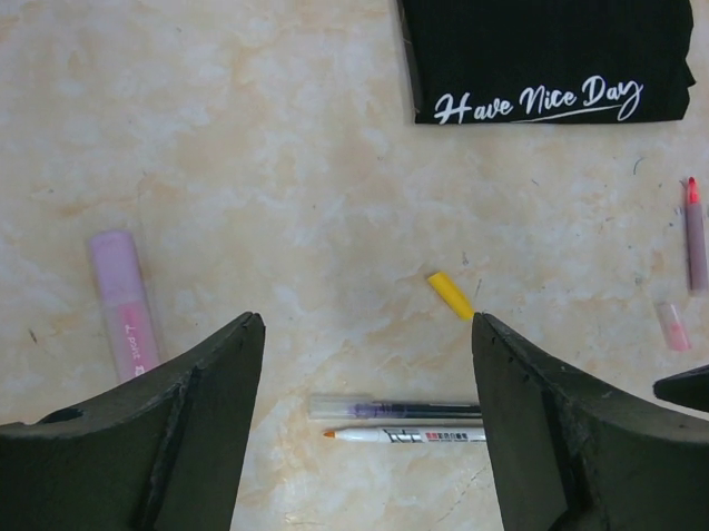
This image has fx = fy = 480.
Please state whether the white pen seen at (389, 435) is down or up from the pale pink pen seen at (114, 257) in the image frame. down
On which side of the pale pink pen seen at (114, 257) do the gripper's jaws appear in the photo, left or right? right
Looking at this photo, which direction (right or left) should the gripper shift to avoid the white pen seen at (389, 435)? left
